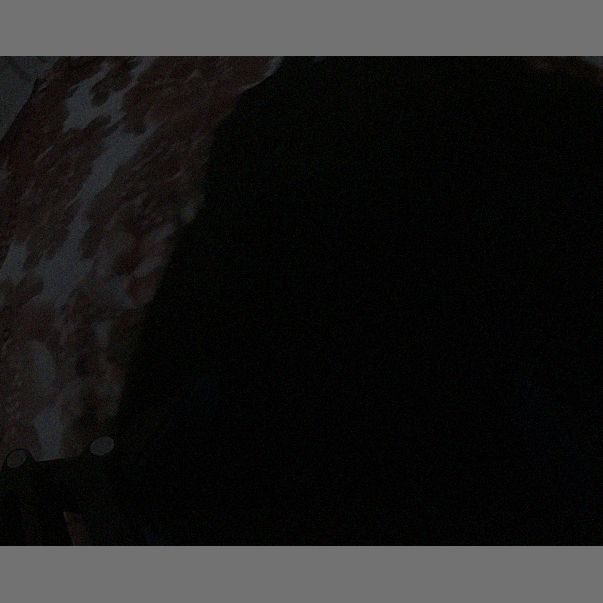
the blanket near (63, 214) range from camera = 295 mm
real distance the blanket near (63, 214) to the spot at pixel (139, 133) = 116 mm
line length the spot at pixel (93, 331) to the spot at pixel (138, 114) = 276 mm
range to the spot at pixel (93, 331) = 210 mm
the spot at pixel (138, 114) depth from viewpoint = 348 mm
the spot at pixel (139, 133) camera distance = 324 mm
